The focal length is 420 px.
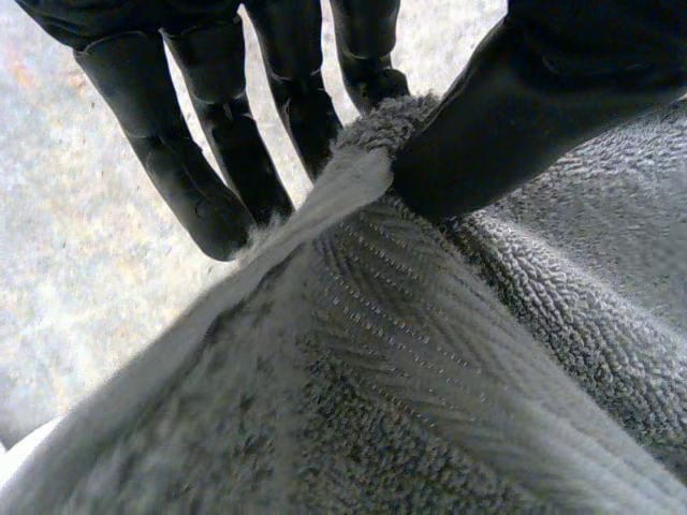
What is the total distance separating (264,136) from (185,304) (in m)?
0.284

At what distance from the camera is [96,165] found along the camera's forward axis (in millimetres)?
578

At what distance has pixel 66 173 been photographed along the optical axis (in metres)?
0.568

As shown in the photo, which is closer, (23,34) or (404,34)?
(23,34)

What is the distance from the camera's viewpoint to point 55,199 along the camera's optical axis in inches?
22.38

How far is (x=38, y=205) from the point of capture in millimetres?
563

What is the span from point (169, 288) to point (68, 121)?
262 millimetres

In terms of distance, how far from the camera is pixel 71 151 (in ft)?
1.857

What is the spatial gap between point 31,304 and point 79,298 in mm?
59

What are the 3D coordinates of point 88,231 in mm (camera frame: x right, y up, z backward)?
(-359, 42, -587)

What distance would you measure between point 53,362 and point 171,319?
0.168 meters

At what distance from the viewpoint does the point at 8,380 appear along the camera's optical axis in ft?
1.915

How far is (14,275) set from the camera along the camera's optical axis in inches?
22.32

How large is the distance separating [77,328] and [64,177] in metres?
0.214

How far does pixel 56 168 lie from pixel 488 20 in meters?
0.728

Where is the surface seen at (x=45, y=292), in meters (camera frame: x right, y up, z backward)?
(-0.416, -0.044, -0.581)

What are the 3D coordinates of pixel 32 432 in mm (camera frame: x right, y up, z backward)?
(-446, -247, -598)

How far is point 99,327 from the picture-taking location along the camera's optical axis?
0.610 metres

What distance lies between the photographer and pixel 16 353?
1.909 ft
